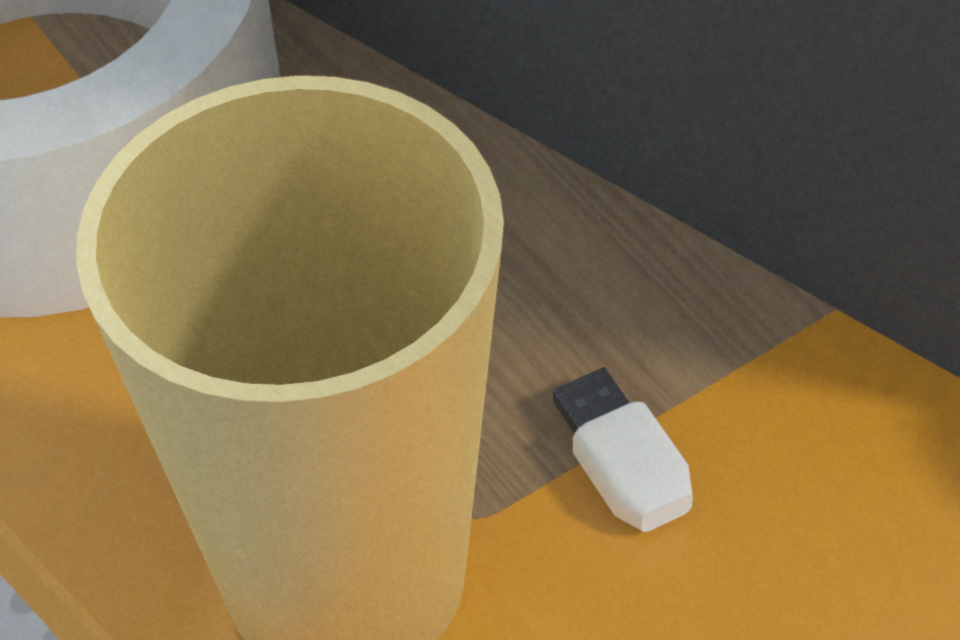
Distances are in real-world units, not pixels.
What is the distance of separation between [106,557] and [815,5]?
0.170 metres

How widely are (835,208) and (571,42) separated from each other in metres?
0.066

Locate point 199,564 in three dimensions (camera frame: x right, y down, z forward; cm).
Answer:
(-5.4, 4.7, 41.0)

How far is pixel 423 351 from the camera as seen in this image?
312 mm

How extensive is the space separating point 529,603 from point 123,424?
0.303ft

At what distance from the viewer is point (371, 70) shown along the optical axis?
0.491m

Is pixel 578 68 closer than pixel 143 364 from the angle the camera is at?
No

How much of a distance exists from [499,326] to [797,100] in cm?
8.0

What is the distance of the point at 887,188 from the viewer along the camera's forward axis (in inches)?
16.04

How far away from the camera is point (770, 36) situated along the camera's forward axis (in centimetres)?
40.1

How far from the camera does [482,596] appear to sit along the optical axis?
40.3cm

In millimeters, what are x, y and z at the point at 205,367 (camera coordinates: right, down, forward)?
(-49, 8, 376)

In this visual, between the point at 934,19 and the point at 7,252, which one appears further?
the point at 7,252

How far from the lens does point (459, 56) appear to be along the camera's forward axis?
1.553 feet

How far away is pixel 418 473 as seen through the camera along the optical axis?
0.339 meters

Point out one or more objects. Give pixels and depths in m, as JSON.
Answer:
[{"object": "cup", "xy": [304, 290], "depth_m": 0.379}]

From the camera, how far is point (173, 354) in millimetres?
364

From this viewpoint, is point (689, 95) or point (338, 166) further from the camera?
point (689, 95)
